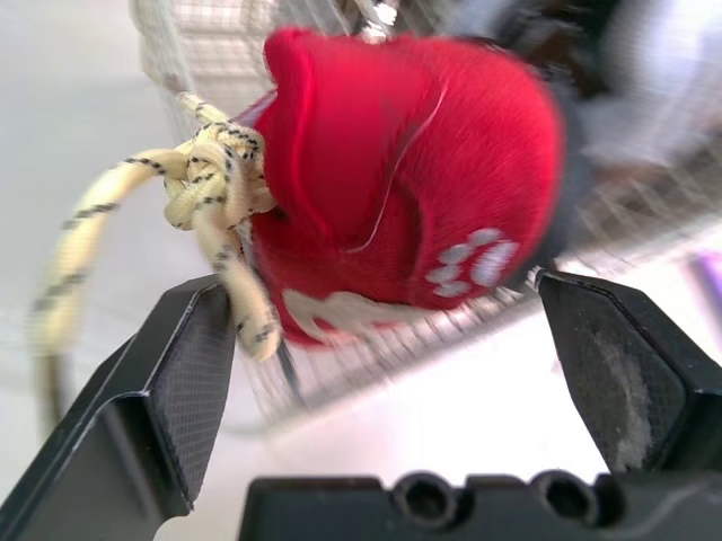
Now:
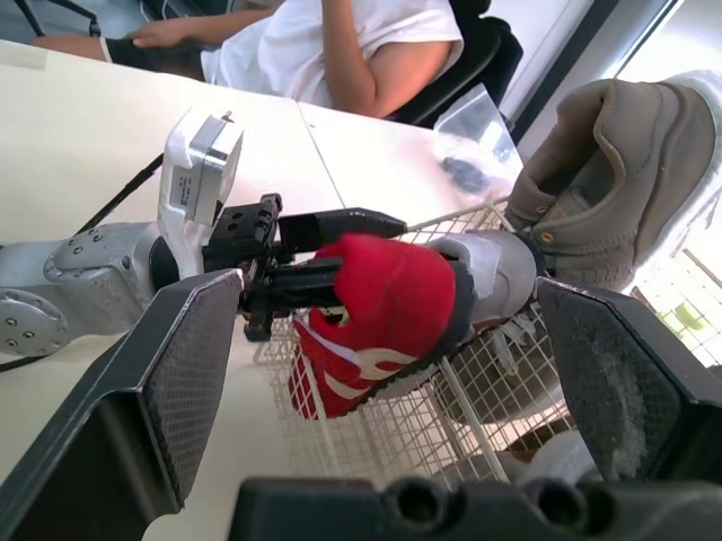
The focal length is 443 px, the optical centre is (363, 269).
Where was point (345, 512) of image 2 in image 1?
on the gripper
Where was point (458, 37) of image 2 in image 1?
out of view
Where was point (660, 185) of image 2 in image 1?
out of view
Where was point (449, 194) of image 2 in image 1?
out of view
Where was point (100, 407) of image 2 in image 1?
on the gripper
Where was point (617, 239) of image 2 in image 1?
out of view
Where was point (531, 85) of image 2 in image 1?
out of view
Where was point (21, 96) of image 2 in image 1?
out of view
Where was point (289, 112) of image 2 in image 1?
out of view
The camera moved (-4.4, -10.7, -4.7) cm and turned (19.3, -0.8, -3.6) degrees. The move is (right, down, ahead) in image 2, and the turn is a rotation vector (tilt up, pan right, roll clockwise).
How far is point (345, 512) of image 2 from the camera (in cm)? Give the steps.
Same point in image 1: it moves with the camera, so can't triangulate
Depth by eye ≈ 4.3 cm
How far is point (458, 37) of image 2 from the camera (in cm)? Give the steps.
Same point in image 1: out of view, so can't triangulate
Depth by eye ≈ 93.3 cm
